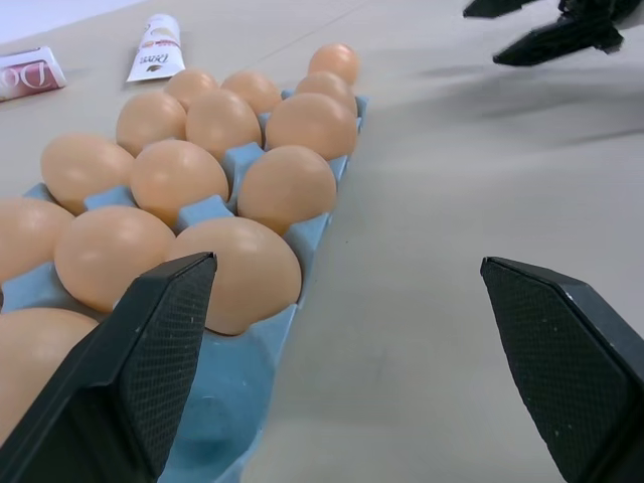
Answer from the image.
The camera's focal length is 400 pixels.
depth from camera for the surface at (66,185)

0.190 m

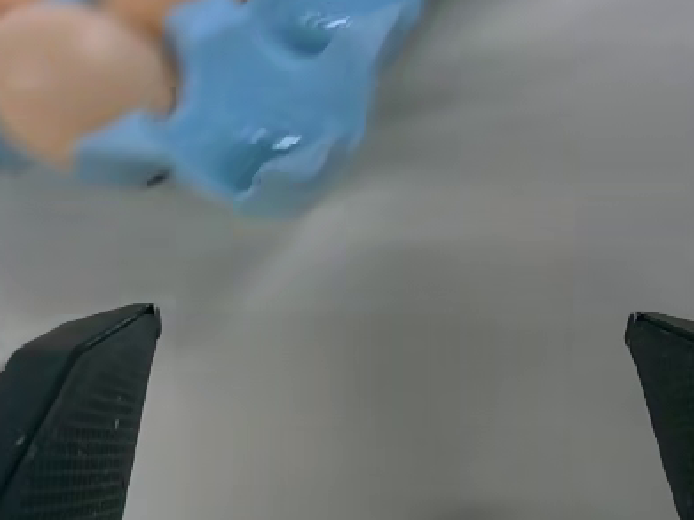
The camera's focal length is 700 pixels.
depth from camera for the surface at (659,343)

0.093 m

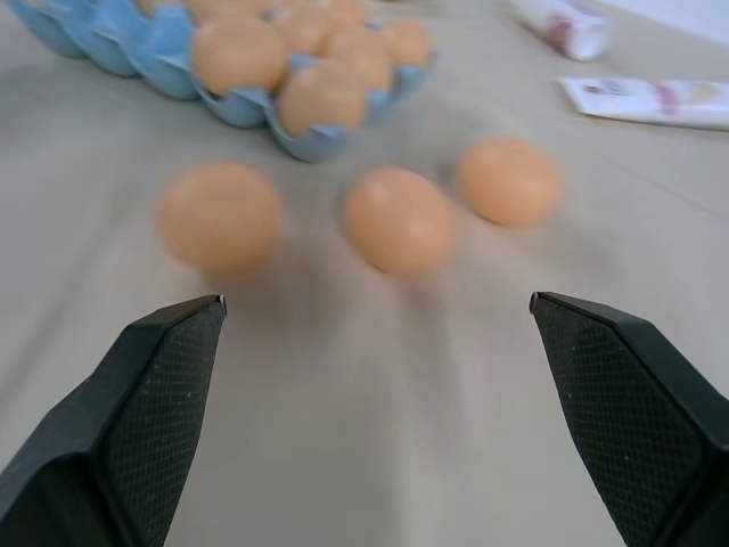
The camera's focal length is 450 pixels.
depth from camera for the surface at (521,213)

0.196 m

